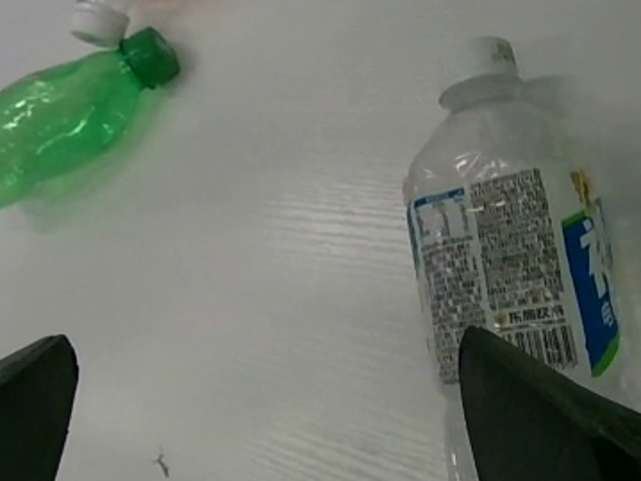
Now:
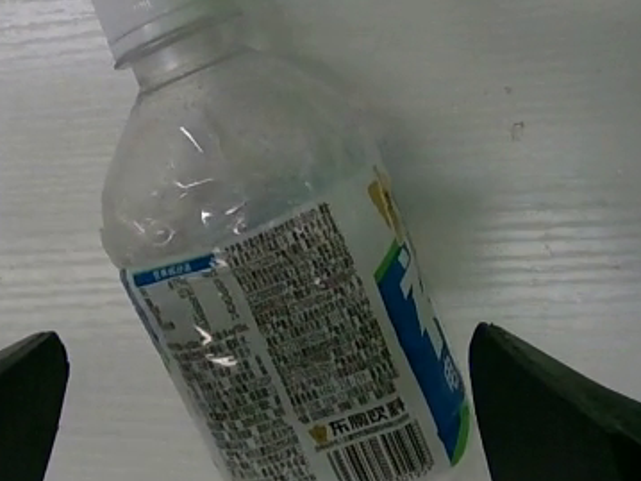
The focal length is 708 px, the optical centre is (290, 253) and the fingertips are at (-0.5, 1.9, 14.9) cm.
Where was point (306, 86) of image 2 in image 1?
[551, 122]
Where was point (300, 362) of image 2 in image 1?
[500, 266]
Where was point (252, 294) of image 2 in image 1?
[480, 217]
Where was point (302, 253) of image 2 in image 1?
[516, 194]
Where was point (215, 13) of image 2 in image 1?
[503, 73]
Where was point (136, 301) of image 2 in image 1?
[411, 222]
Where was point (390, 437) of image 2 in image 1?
[548, 332]
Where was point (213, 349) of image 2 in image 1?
[448, 249]
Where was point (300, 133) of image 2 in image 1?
[535, 134]
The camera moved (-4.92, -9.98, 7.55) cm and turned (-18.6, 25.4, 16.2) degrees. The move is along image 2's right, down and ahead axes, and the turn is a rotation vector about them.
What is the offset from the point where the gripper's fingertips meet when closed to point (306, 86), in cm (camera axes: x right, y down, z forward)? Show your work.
Same point in image 1: (551, 122)
Lens distortion: small
Corrected for the turn = (551, 122) rotated by (18.6, -25.4, -16.2) degrees = (154, -158)
Parallax in y = -158 - 86 = -244 px
Pixels from centre = -158 - 253 = -411 px
Depth = (focal length * move down - pixels from centre * move ahead) / parallax = (708 * (-9.98) - (-411) * 7.55) / (-244) = (-7065.84 - (-3103.05)) / (-244) = -3962.79 / (-244) = 16.2 cm
Right of the camera = (x - centre x) * depth / focal length = (306 - 290) * 16.2 / 708 = 0.4 cm
Down from the camera = (y - centre y) * depth / focal length = (86 - 253) * 16.2 / 708 = -3.8 cm
From the fingertips = (right, down, depth) - fingertips = (0.4, -3.8, 16.2) - (-0.5, 1.9, 14.9) = (0.9, -5.7, 1.3) cm
Between the fingers? no
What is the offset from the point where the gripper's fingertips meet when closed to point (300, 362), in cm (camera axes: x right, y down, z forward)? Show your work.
Same point in image 1: (500, 266)
Lens distortion: small
Corrected for the turn = (500, 266) rotated by (18.6, -25.4, -16.2) degrees = (144, 15)
Parallax in y = 15 - 362 = -347 px
Pixels from centre = 15 - 253 = -238 px
Depth = (focal length * move down - pixels from centre * move ahead) / parallax = (708 * (-9.98) - (-238) * 7.55) / (-347) = (-7065.84 - (-1796.9)) / (-347) = -5268.94 / (-347) = 15.2 cm
Right of the camera = (x - centre x) * depth / focal length = (300 - 290) * 15.2 / 708 = 0.2 cm
Down from the camera = (y - centre y) * depth / focal length = (362 - 253) * 15.2 / 708 = 2.3 cm
From the fingertips = (right, down, depth) - fingertips = (0.2, 2.3, 15.2) - (-0.5, 1.9, 14.9) = (0.7, 0.4, 0.3) cm
Between the fingers? yes
